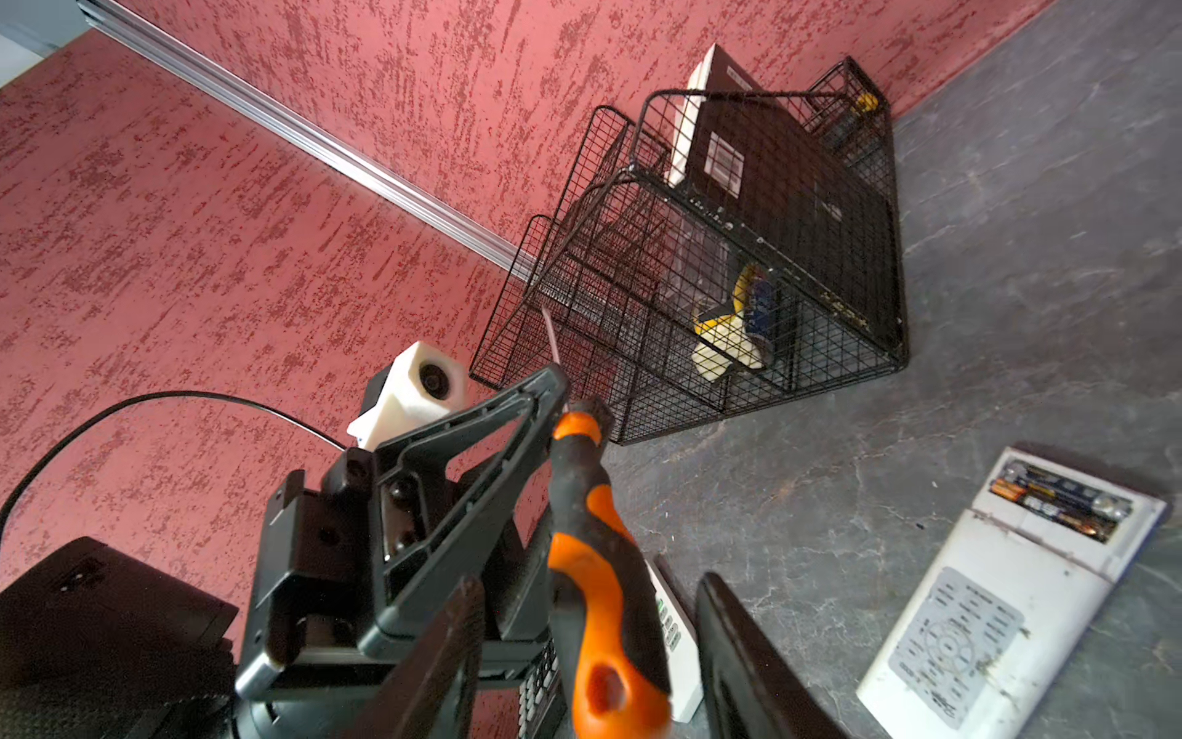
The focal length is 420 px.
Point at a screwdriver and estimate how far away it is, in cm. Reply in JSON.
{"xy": [605, 624], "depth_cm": 8.3}
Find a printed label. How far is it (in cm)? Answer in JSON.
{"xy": [962, 629], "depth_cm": 20.6}
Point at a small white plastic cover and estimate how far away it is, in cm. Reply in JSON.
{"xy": [404, 409], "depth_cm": 20.2}
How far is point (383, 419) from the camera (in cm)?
19.6
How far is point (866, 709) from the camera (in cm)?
24.0
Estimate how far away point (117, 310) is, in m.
0.537
